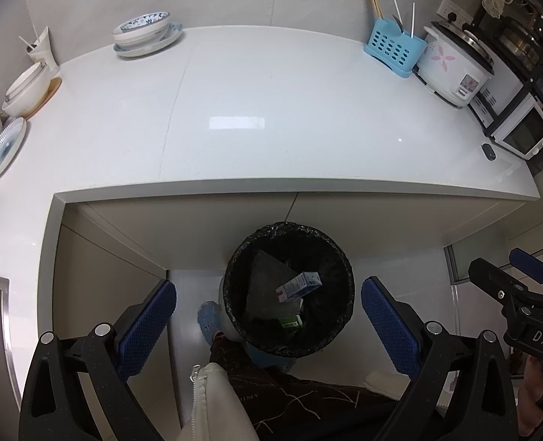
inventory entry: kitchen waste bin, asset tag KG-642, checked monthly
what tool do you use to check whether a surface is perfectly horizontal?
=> a spirit level
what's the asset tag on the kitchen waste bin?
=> KG-642
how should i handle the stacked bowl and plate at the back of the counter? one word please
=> gently
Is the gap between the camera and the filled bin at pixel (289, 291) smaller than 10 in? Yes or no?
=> No
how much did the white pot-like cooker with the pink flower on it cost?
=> the photo can't tell me what it cost.
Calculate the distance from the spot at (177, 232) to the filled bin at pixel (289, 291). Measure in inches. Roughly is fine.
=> 12 in
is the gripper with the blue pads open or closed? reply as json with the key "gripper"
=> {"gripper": "open"}
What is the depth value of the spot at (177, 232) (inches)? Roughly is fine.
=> 20 in
